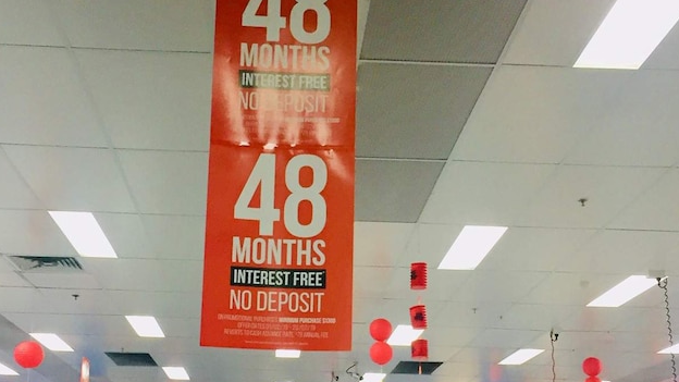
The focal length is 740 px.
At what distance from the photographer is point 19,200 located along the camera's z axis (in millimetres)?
5424

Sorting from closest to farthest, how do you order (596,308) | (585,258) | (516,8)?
(516,8) < (585,258) < (596,308)

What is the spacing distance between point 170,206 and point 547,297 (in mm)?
4158

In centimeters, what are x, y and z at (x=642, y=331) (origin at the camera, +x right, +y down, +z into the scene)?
(357, 166, 896)

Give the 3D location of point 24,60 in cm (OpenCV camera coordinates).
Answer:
(-162, -67, 374)

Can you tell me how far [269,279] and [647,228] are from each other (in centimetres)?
413

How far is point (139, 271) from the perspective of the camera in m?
6.96

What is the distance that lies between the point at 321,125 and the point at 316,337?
0.79 metres

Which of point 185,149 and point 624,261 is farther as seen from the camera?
point 624,261

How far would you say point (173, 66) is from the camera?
149 inches

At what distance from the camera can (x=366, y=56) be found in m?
3.66

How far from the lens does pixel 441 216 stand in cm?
571

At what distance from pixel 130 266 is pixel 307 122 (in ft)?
14.8

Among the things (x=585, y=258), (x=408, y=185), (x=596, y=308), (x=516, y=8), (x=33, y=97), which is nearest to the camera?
(x=516, y=8)

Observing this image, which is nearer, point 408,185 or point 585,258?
point 408,185

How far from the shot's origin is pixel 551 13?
11.2ft

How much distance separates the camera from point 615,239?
6134 millimetres

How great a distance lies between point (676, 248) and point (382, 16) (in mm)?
4090

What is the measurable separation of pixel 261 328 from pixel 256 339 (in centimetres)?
4

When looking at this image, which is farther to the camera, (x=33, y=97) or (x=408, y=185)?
(x=408, y=185)

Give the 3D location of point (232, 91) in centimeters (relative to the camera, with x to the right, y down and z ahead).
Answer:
(-40, -37, 278)

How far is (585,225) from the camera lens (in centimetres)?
587

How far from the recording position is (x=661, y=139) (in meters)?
4.56
